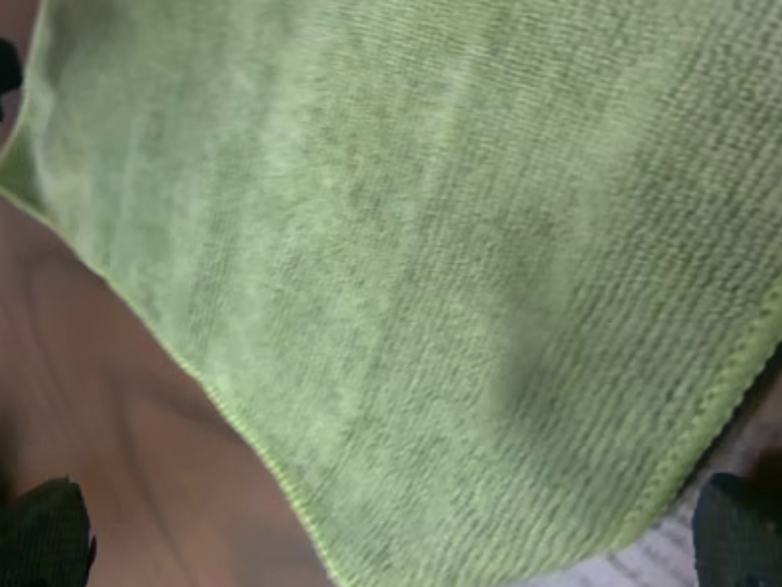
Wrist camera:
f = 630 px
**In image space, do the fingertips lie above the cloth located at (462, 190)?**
no

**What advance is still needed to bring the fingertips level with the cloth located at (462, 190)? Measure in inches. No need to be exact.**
2 inches

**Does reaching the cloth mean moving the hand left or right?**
right

